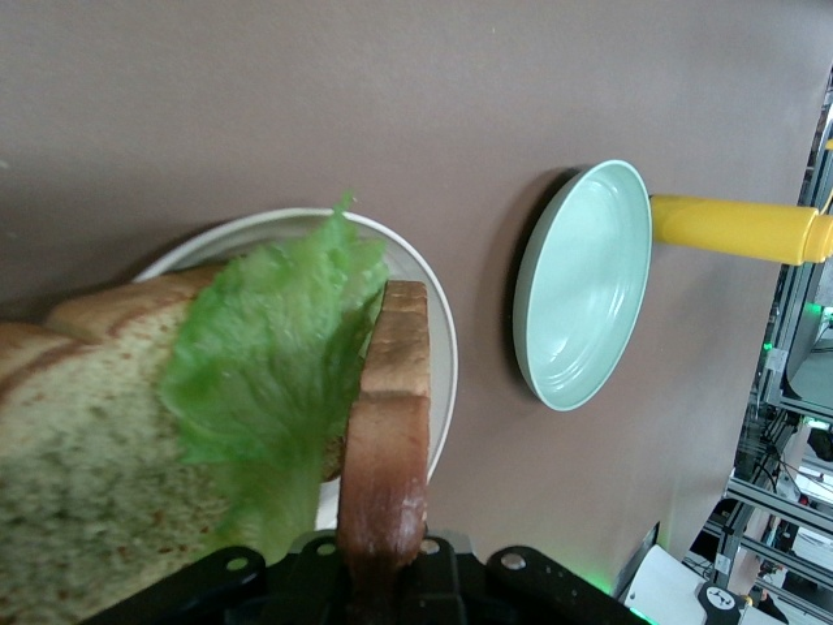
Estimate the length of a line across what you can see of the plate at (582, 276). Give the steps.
Real span: about 19.2 cm
Opposite edges: (550, 407), (612, 160)
Apparent span = sqrt((612 - 550)^2 + (407 - 160)^2) = 255 px
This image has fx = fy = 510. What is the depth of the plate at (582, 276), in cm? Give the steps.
Depth = focal length * real span / apparent span = 510 * 19.2 / 255 = 38.4 cm
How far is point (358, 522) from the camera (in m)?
0.110
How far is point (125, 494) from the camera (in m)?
0.155
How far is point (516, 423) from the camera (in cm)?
41.3
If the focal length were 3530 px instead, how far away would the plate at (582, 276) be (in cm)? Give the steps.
Depth = focal length * real span / apparent span = 3530 * 19.2 / 255 = 265.8 cm
